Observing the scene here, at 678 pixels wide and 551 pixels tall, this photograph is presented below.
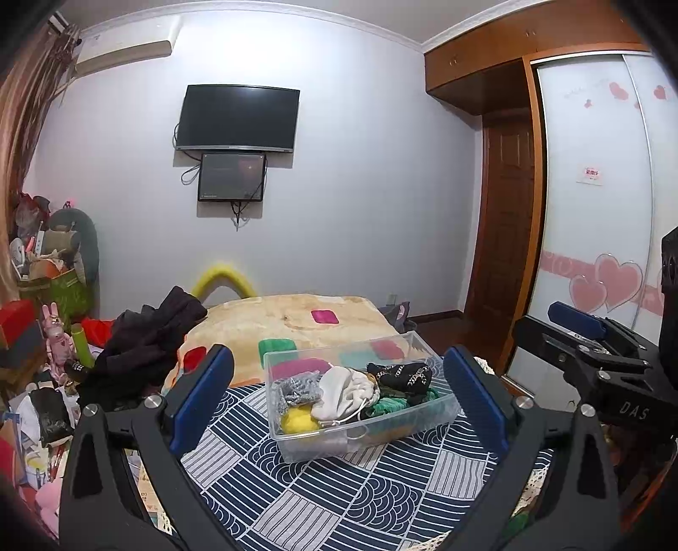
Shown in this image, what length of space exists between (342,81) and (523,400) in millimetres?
1982

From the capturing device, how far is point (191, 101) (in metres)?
1.110

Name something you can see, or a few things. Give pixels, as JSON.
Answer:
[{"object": "navy patterned cloth", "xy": [339, 500]}, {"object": "clear plastic bin", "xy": [360, 437]}]

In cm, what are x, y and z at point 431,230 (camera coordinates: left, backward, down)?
(-77.0, -207.1, -36.2)

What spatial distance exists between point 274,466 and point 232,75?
188.0 centimetres

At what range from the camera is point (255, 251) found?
1.580 metres

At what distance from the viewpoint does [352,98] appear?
5.051 feet

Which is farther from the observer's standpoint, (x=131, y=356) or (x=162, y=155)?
(x=162, y=155)

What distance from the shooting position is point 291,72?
1.336 meters

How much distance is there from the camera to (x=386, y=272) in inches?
78.64

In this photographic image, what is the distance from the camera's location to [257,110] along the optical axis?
1284mm

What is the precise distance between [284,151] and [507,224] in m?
1.840

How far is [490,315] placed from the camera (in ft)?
6.788

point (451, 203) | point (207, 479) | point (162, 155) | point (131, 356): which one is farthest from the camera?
point (451, 203)

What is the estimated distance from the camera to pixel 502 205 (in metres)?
1.893

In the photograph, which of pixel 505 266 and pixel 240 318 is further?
pixel 505 266

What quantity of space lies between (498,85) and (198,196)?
86.46 inches

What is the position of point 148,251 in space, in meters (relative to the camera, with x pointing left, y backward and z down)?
(1.182, -1.300, -0.137)
